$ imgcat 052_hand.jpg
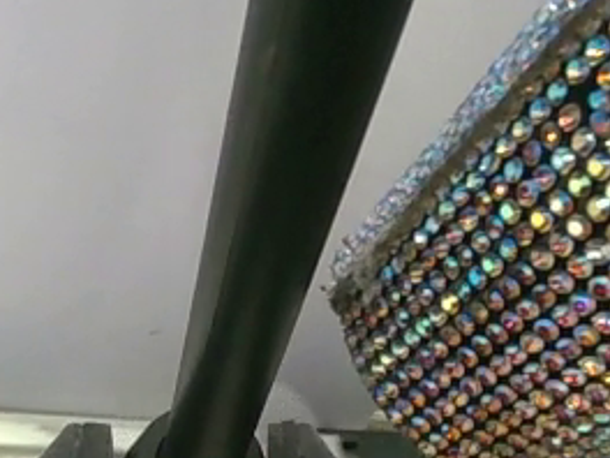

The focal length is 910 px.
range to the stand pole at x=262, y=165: 83 millimeters
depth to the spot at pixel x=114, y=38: 232 millimeters
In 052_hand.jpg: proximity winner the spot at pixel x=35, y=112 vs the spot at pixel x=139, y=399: the spot at pixel x=35, y=112
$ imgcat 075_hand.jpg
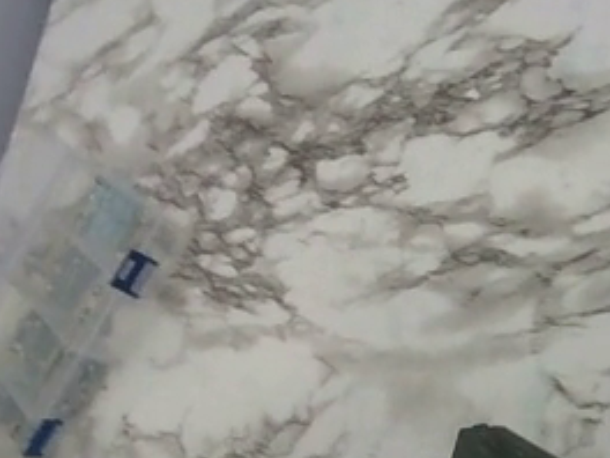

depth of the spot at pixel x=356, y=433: 439 millimeters
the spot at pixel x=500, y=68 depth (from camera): 481 millimeters
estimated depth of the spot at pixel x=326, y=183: 525 millimeters
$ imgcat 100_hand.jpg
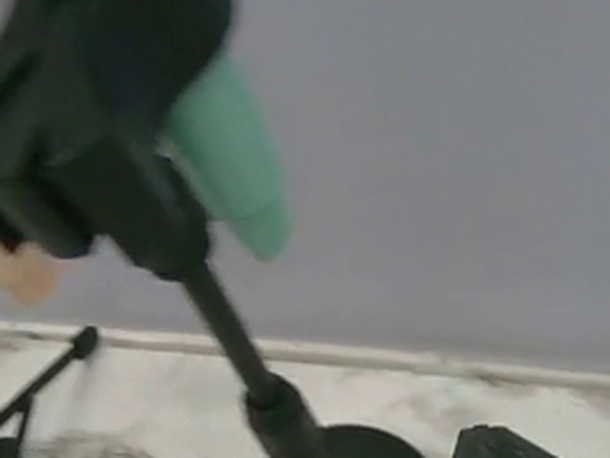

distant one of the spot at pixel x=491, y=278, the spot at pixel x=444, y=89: the spot at pixel x=491, y=278
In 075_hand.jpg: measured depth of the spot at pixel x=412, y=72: 519 millimeters
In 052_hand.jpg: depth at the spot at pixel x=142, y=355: 320 millimeters
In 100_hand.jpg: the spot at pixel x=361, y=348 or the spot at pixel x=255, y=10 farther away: the spot at pixel x=361, y=348
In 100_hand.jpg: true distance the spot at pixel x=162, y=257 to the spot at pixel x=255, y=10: 140 millimeters
